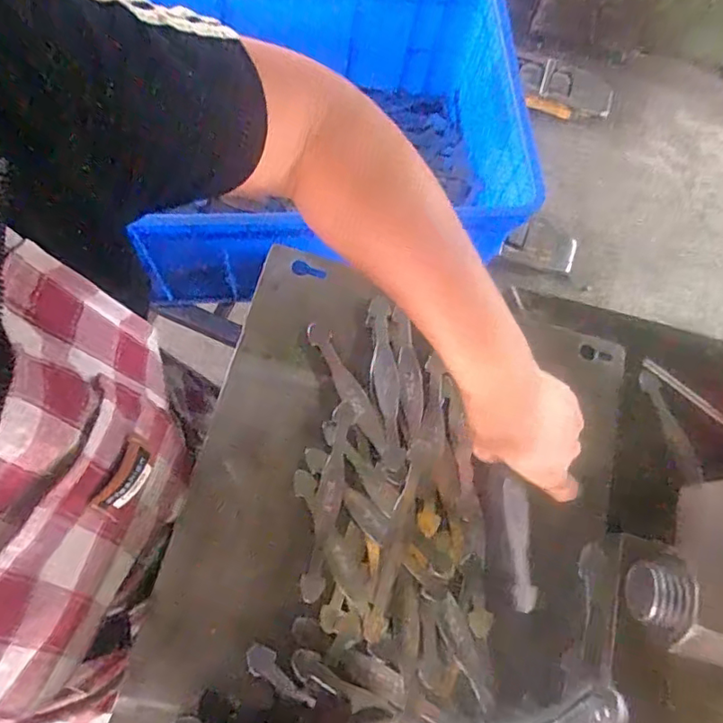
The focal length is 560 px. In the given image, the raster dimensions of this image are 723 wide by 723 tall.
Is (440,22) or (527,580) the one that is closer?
(527,580)

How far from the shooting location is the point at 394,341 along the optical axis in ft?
1.58

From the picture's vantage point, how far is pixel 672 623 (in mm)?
214

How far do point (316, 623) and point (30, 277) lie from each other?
0.987 ft

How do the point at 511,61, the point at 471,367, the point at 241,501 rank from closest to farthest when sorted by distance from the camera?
the point at 471,367
the point at 241,501
the point at 511,61

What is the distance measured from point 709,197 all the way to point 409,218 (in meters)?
1.67

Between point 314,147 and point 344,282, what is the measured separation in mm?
163

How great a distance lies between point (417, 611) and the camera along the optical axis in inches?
16.36

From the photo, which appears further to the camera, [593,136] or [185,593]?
[593,136]

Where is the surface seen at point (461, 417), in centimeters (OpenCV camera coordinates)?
(8.4, 4.7, 46.8)

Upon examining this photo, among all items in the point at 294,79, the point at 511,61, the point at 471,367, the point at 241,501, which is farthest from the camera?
the point at 511,61

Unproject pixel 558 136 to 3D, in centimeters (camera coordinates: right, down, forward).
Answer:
(55.8, -63.6, 157.4)

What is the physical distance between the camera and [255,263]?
0.64 meters

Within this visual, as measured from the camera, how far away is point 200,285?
2.119 feet

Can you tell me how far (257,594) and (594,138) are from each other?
1.63 metres

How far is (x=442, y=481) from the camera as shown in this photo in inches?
17.52

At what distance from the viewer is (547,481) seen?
1.305ft

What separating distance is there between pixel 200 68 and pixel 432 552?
35.6 cm

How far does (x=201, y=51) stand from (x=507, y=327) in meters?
0.23

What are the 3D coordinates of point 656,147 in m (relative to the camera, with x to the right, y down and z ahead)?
(0.863, -0.625, 1.632)

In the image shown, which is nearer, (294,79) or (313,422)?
(294,79)

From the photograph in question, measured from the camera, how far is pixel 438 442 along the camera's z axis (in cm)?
45.8

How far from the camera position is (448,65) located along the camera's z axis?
2.451ft
